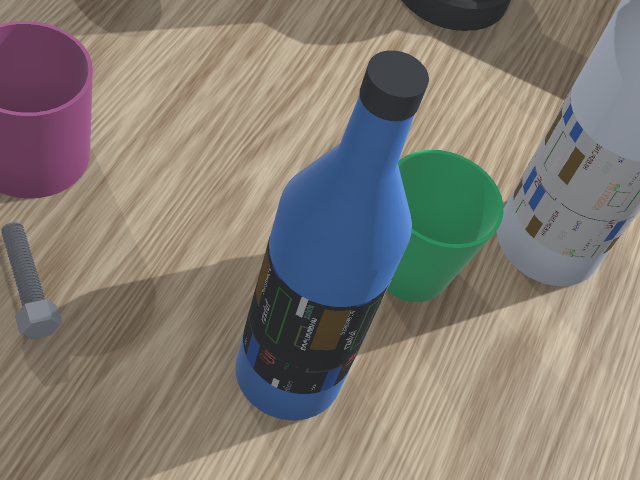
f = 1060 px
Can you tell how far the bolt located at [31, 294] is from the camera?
approximately 71.6 centimeters
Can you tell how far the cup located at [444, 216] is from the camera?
approximately 80.1 centimeters
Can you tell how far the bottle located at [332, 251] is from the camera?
approximately 56.6 centimeters
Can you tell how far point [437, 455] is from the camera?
approximately 72.8 centimeters
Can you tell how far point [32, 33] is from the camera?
approximately 76.3 centimeters
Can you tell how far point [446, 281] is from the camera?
approximately 77.3 centimeters
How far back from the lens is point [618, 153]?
approximately 70.5 centimeters
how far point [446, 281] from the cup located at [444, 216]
approximately 5.6 centimeters
